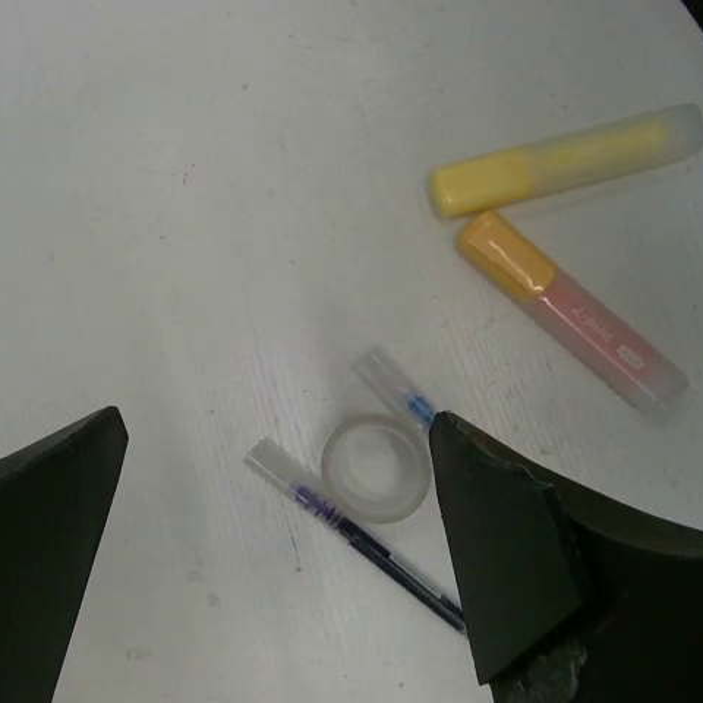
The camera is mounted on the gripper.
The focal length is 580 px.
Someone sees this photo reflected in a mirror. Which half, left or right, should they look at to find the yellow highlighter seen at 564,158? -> left
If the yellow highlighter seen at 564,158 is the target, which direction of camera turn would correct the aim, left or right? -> right
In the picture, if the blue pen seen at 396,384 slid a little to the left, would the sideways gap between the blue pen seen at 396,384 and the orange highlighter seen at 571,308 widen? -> yes
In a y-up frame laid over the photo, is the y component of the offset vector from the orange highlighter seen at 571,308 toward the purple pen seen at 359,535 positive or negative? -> negative
